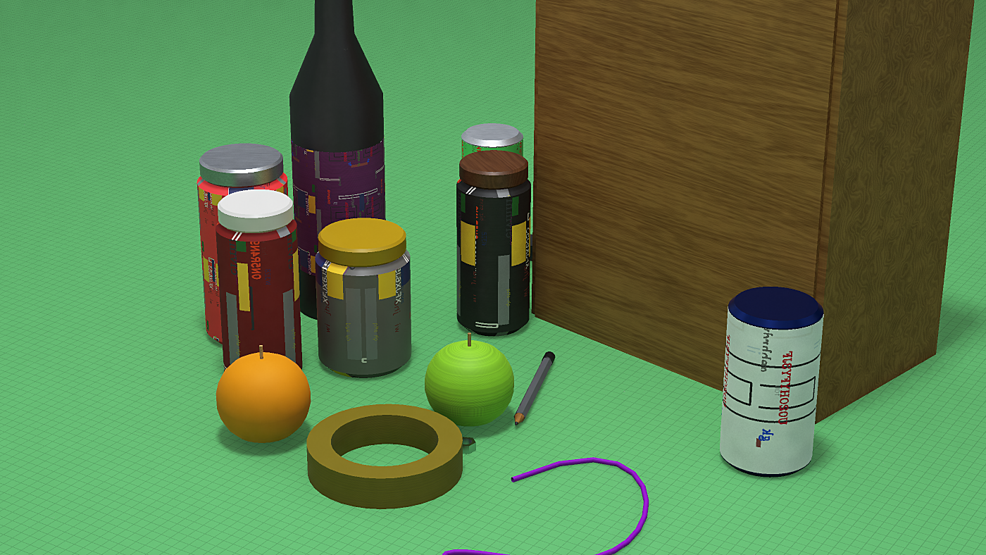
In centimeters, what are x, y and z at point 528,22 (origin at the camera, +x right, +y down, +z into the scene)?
(4.5, -32.5, 240.7)

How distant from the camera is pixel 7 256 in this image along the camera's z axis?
1698mm

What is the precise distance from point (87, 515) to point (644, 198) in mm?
483

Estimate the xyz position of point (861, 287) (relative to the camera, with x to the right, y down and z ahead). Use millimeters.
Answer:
(274, 8, 1404)

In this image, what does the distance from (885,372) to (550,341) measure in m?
0.269

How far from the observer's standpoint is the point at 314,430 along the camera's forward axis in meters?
1.348

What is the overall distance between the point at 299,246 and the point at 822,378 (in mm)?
448

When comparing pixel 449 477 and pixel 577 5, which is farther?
pixel 577 5

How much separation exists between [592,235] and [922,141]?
270mm

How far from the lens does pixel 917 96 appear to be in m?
1.384

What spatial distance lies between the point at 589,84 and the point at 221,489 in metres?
0.423

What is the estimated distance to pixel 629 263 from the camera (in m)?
1.490

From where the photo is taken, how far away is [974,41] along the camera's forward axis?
2337 millimetres

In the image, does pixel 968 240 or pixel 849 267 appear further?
pixel 968 240

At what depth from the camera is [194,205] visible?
181.6 cm

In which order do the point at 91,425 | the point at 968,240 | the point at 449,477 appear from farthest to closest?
1. the point at 968,240
2. the point at 91,425
3. the point at 449,477

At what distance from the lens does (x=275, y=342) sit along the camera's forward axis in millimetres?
1442

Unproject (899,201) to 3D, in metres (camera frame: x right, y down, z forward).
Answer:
(0.303, -0.057, 1.409)

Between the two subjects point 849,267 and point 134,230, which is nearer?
point 849,267

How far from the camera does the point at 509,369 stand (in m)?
1.392

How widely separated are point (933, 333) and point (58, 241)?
78.6cm

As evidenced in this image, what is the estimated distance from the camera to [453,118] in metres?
2.056

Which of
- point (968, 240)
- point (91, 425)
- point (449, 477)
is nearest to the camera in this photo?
point (449, 477)
